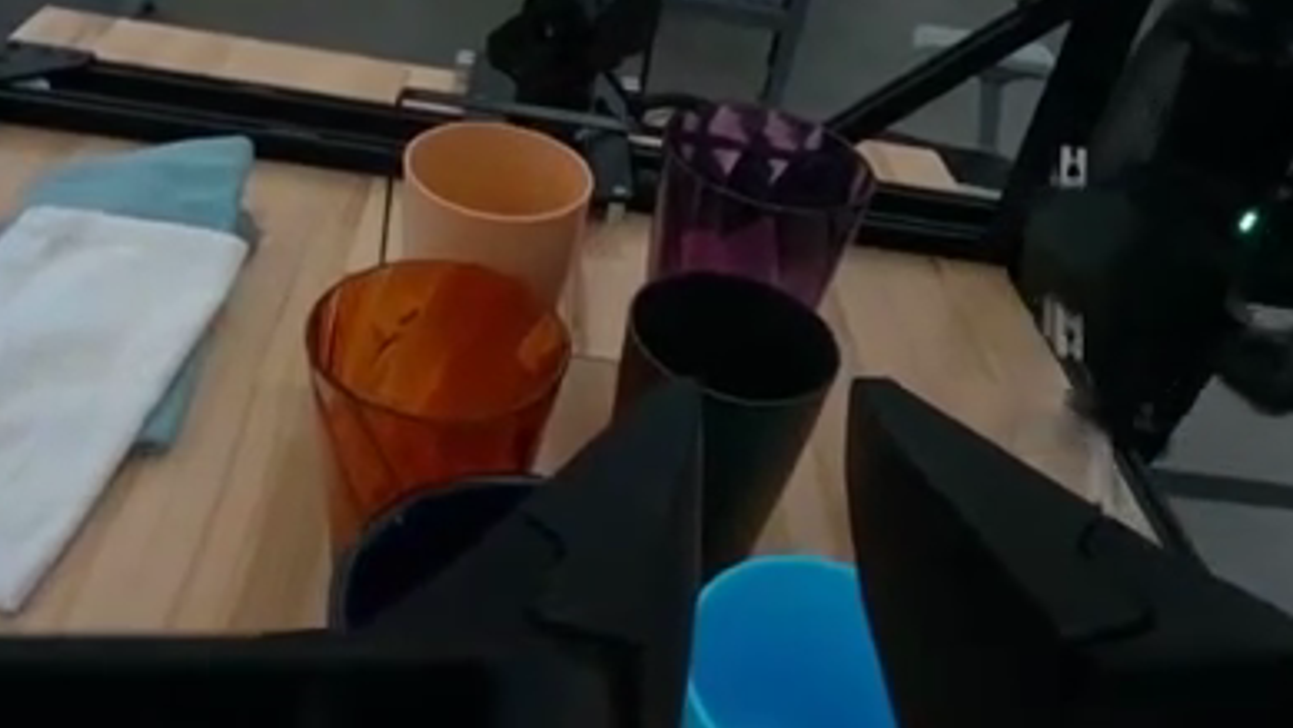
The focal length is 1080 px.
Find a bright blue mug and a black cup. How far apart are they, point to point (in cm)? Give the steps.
Bright blue mug: at (796, 709), depth: about 36.3 cm
Black cup: at (427, 530), depth: about 34.3 cm
Gap across the image: about 13.7 cm
Depth gap = 36.3 - 34.3 = 2.0 cm
Straight-line distance = sqrt(gap across the image^2 + depth gap^2) = sqrt(13.7^2 + 2.0^2) = 13.8 cm
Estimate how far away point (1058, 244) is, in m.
0.498
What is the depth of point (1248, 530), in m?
1.994
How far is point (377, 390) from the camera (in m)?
0.413
